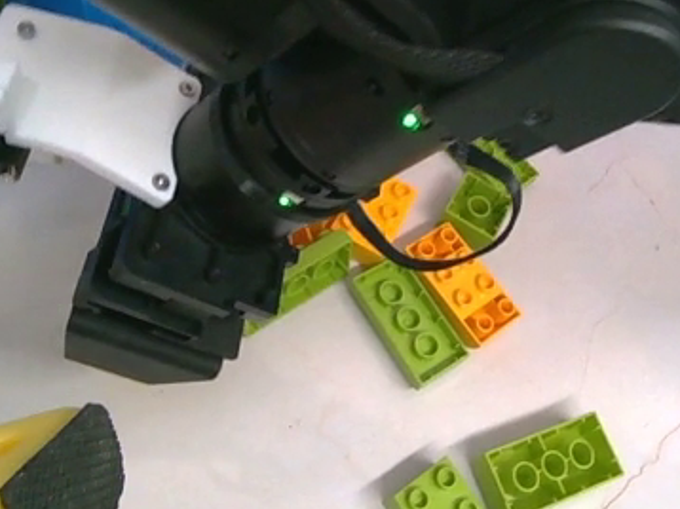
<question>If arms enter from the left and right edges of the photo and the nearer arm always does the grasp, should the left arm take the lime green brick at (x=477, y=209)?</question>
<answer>no</answer>
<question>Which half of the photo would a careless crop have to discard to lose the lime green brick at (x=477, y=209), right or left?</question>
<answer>right</answer>
